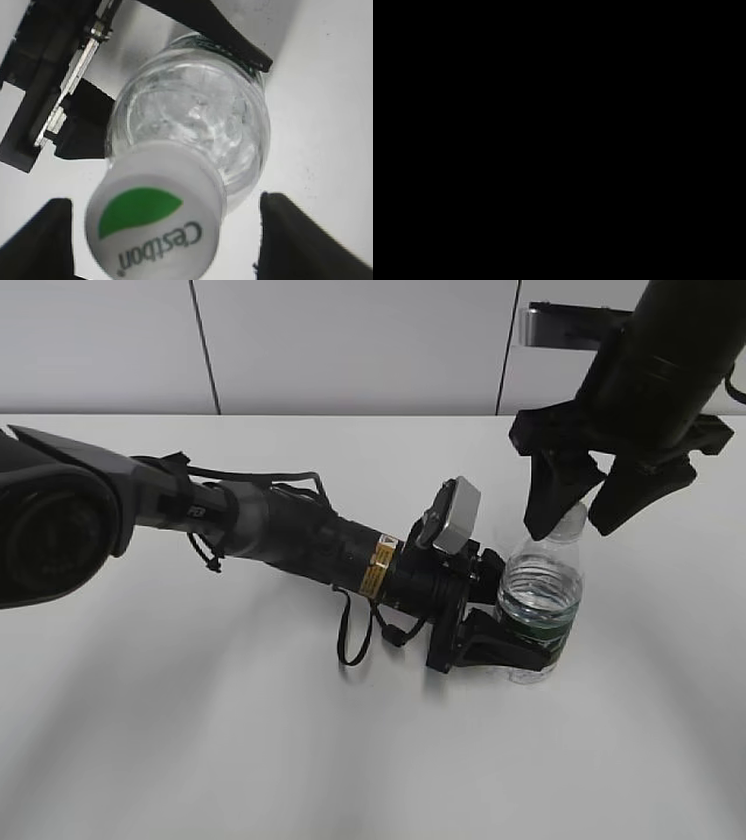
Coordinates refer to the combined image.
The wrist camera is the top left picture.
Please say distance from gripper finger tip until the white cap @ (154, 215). My estimate: 1 in.
